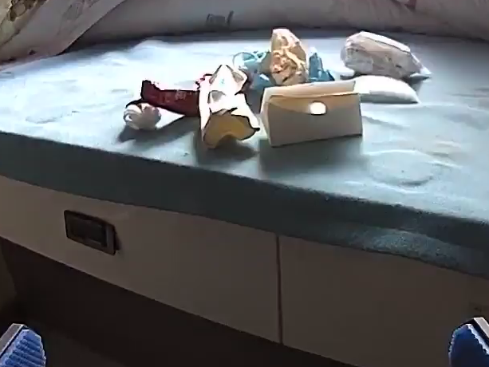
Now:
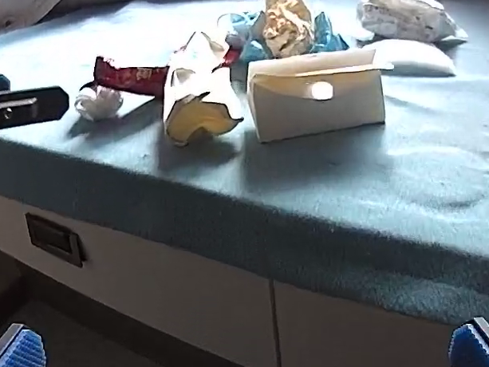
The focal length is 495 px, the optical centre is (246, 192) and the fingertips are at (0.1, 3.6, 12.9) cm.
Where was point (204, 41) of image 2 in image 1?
[228, 71]
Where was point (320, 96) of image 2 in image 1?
[317, 112]
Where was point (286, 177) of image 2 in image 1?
[292, 168]
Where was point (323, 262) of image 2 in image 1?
[319, 221]
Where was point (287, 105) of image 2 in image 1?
[293, 118]
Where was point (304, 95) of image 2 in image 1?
[305, 111]
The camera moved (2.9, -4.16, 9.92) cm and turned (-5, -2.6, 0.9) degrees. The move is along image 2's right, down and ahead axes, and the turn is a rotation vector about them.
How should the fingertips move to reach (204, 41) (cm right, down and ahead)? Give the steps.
Same point in image 1: (228, 71)
Lens distortion: small
Corrected for the turn = (228, 71) rotated by (5, 2.6, -0.9) degrees = (248, 24)
Disparity in x = 248 - 204 = 44 px
Pixels from centre = 248 - 246 = 2 px
Depth = (focal length × move right - pixels from centre × move ahead) / disparity = (495 × 2.9 - 2 × 9.92) / 44 = (1435.5 - 19.84) / 44 = 1415.66 / 44 = 32.2 cm
Right of the camera ≈ -2.8 cm
Down from the camera ≈ -10.3 cm
Offset = (right, down, depth) - fingertips = (-2.8, -10.3, 32.2) - (0.1, 3.6, 12.9) = (-2.9, -13.9, 19.3) cm
If I closed now, would that point be between the fingertips? no
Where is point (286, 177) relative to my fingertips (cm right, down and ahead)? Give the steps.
Same point in image 1: (292, 168)
Lens distortion: small
Corrected for the turn = (292, 168) rotated by (5, 2.6, -0.9) degrees = (315, 123)
Disparity in y = 123 - 177 = -54 px
Pixels from centre = 123 - 192 = -69 px
Depth = (focal length × move down - pixels from centre × move ahead) / disparity = (495 × (-4.16) - (-69) × 9.92) / (-54) = (-2059.2 - (-684.48)) / (-54) = -1374.72 / (-54) = 25.5 cm
Right of the camera = (x - centre x) × depth / focal length = (286 - 246) × 25.5 / 495 = 2.1 cm
Down from the camera = (y - centre y) × depth / focal length = (177 - 192) × 25.5 / 495 = -0.8 cm
Offset = (right, down, depth) - fingertips = (2.1, -0.8, 25.5) - (0.1, 3.6, 12.9) = (2.0, -4.4, 12.6) cm
If I closed now, would that point be between the fingertips? no
